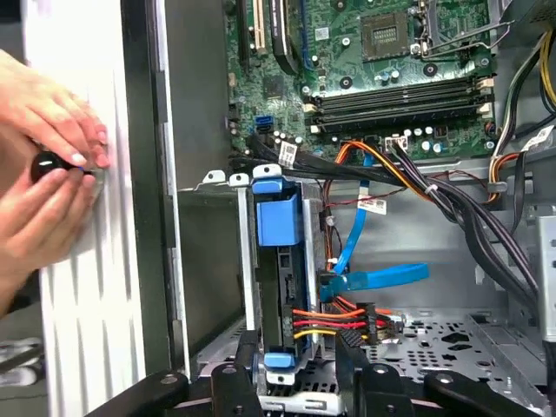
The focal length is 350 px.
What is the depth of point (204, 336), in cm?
26.5
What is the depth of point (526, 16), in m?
0.255
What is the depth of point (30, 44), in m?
0.457
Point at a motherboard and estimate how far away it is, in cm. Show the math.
Position in the image: (327, 73)
Opposite edges: (228, 79), (493, 79)
Size in pixels = 493 − 228 = 265 px
Physical size ≈ 24.2 cm
Depth = focal length × physical size ÷ size in pixels = 350 × 24.2 ÷ 265 = 32.0 cm
